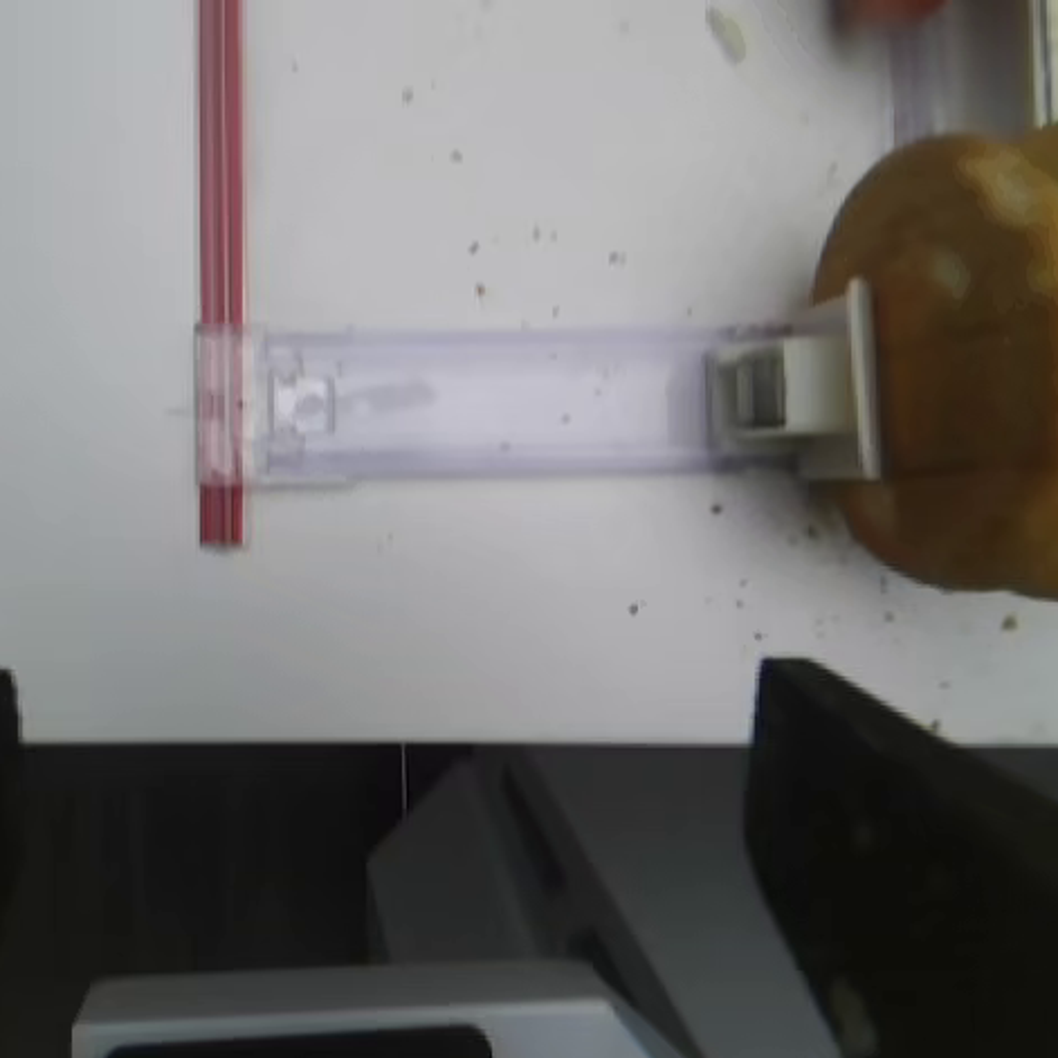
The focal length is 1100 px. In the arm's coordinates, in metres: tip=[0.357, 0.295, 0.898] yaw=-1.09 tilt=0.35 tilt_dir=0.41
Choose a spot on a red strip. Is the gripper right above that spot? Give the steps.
Red strip: at (214, 169)
Spot straight below the gripper: (362, 592)
Error right in the picture ≈ -0.035 m
Error up in the picture ≈ 0.100 m
Picture right, in the arm's axes = (cos(yaw), sin(yaw)) = (cos(-1.09), sin(-1.09)) = (0.462, -0.887)
Picture up, in the arm's axes = (-sin(yaw), cos(yaw)) = (0.887, 0.462)
Move = error right * picture right + error up * picture up = -0.035 * (0.462, -0.887) + 0.100 * (0.887, 0.462) = (0.073, 0.077) m
Goal = tip + move = (0.357, 0.295) + (0.073, 0.077) = (0.430, 0.372) m
Distance to move = sqrt(0.073^2 + 0.077^2) = 0.106 m
Lined up (within 0.02 m)? 0.106 >= 0.02, so no
